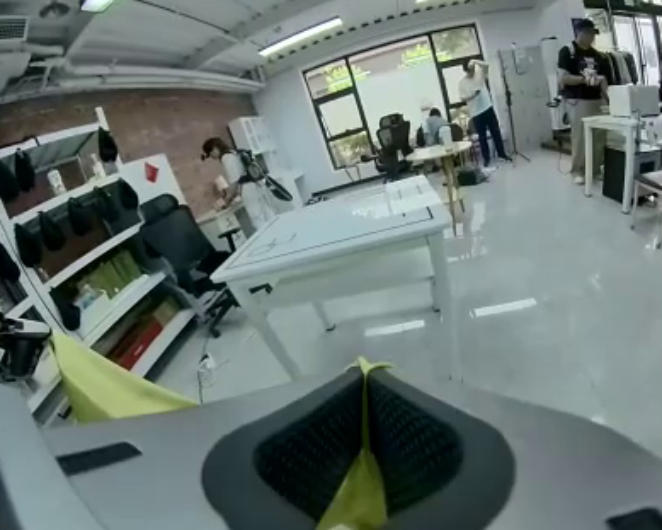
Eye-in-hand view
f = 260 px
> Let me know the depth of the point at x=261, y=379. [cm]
About 169.2 cm.
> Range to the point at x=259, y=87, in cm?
About 507.1 cm.
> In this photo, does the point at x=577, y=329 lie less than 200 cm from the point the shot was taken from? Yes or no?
Yes.
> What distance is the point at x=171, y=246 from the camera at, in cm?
About 218.0 cm.
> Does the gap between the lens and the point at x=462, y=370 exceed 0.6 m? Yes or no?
Yes.
